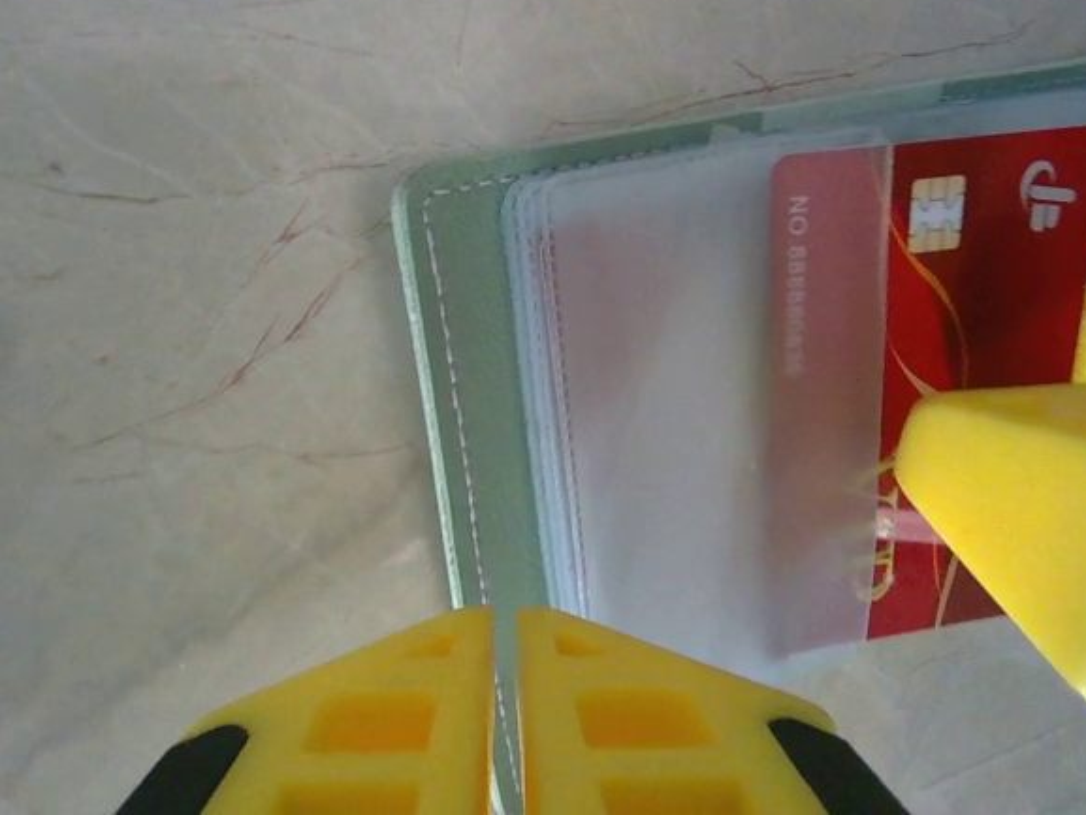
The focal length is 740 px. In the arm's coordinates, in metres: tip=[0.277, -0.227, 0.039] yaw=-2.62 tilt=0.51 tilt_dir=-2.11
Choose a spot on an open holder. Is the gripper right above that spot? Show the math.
Open holder: at (454, 383)
Going straight down, the gripper lands at: (445, 574)
Offset right in the picture ≈ 0.002 m
Offset up in the picture ≈ 0.029 m
Picture right, in the arm's axes = (cos(yaw), sin(yaw)) = (cos(-2.62), sin(-2.62)) = (-0.867, -0.498)
Picture up, in the arm's axes = (-sin(yaw), cos(yaw)) = (0.498, -0.867)
Move = offset right · picture right + offset up · picture up = 0.002 · (-0.867, -0.498) + 0.029 · (0.498, -0.867) = (0.013, -0.026) m
Goal = tip + move = (0.277, -0.227) + (0.013, -0.026) = (0.290, -0.253) m
Length of the move = √(0.013² + (-0.026)²) = 0.029 m
Lined up (within 0.02 m)? 0.029 ≥ 0.02, so no
